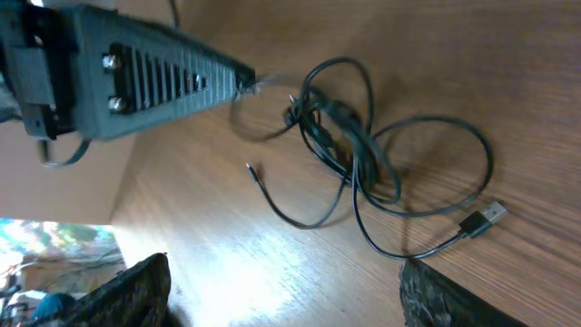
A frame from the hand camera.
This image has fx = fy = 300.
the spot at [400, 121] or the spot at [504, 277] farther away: spot at [400, 121]
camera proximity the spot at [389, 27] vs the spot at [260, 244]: spot at [389, 27]
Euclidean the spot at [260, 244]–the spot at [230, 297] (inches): 3.4
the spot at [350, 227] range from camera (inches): 10.8
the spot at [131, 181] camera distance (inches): 29.6
